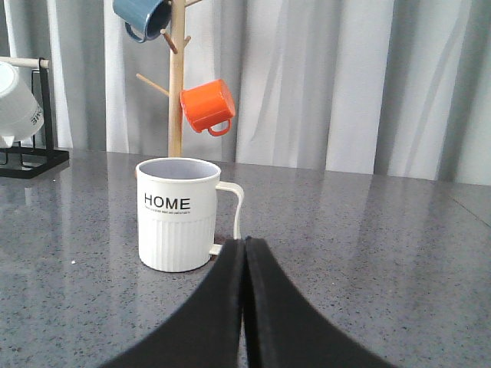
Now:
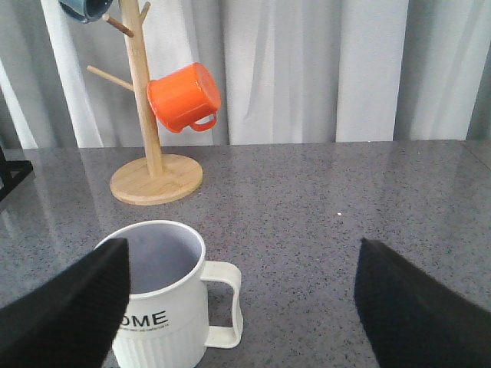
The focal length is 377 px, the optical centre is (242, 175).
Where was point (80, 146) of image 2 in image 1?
[108, 150]
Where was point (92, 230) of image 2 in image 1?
[118, 194]
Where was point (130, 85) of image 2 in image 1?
[167, 92]
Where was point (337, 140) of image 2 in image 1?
[326, 169]
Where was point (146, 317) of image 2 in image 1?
[176, 200]
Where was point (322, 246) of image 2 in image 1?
[306, 222]
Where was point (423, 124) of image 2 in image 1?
[398, 165]
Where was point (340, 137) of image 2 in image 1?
[328, 167]
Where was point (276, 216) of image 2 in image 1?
[270, 203]
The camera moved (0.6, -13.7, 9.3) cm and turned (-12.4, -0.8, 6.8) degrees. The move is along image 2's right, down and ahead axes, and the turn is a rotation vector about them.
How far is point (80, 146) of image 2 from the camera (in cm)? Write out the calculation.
Match in image 1: (108, 150)
Lens distortion: small
Without the rotation = (108, 150) rotated by (12.4, 0.8, -6.8) degrees = (102, 83)
Shift in y = 83 - 146 = -63 px
Pixels from centre = 83 - 175 = -92 px
Depth = (focal length * move down - pixels from centre * move ahead) / shift = (377 * (-13.7) - (-92) * 9.3) / (-63) = (-5164.9 - (-855.6)) / (-63) = -4309.3 / (-63) = 68.4 cm
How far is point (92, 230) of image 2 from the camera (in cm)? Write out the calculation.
Match in image 1: (118, 194)
Lens distortion: small
Without the rotation = (118, 194) rotated by (12.4, 0.8, -6.8) degrees = (121, 127)
Shift in y = 127 - 230 = -103 px
Pixels from centre = 127 - 175 = -48 px
Depth = (focal length * move down - pixels from centre * move ahead) / shift = (377 * (-13.7) - (-48) * 9.3) / (-103) = (-5164.9 - (-446.4)) / (-103) = -4718.5 / (-103) = 45.8 cm
